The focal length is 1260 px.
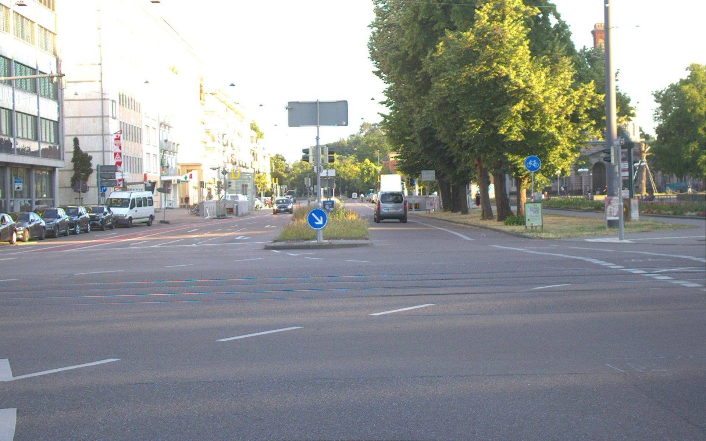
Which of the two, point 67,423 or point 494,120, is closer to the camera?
point 67,423

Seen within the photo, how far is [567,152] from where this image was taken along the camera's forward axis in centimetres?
5368

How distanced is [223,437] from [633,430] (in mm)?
2702

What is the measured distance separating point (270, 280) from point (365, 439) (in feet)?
46.1

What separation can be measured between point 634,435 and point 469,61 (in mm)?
48547

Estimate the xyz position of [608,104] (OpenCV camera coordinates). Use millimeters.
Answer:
(11712, -5033, 57210)

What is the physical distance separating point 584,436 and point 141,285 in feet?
47.5

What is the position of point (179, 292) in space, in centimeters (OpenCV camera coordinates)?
(-270, 120, 1989)

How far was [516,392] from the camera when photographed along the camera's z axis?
9846mm

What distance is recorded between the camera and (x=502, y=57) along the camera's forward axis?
5403cm

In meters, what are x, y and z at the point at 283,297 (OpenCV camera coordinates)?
(-0.99, 1.20, 18.62)

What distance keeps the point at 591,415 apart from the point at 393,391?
171 centimetres

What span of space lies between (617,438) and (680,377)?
2752 mm

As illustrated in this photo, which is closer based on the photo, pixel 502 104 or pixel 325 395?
pixel 325 395

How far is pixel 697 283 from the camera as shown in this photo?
1915 cm

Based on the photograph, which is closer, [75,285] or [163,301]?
[163,301]

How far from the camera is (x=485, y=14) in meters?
63.4

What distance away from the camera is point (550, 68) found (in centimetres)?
5598

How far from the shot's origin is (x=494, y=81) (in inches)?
2218

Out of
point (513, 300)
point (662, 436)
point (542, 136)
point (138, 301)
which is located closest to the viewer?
point (662, 436)

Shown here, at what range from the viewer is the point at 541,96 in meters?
52.3

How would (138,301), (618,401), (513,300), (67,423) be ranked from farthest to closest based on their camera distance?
1. (138,301)
2. (513,300)
3. (618,401)
4. (67,423)

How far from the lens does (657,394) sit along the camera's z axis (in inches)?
388
